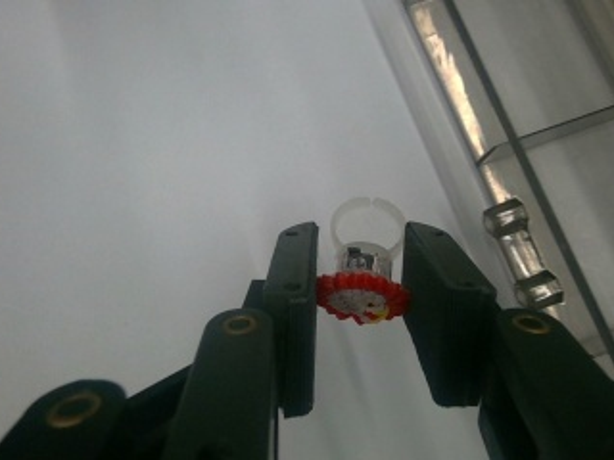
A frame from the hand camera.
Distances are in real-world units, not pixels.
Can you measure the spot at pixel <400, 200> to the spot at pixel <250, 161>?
Somewhere around 57 mm.
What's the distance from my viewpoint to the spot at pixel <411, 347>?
Somewhere near 141 mm.
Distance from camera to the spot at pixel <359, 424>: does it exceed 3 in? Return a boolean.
True
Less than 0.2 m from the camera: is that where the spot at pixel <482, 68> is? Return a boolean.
True
